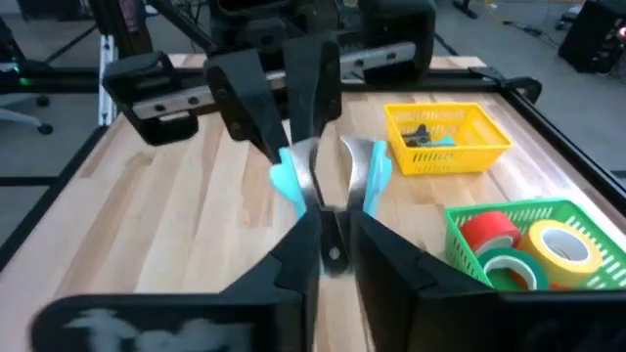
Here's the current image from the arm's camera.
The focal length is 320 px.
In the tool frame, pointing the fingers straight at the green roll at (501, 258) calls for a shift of 6.8 in to the right and 5.0 in down.
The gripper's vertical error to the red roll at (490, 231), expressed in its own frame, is 4.1 in down.
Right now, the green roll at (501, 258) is 10.5 in from the gripper tips.
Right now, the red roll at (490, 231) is 10.2 in from the gripper tips.
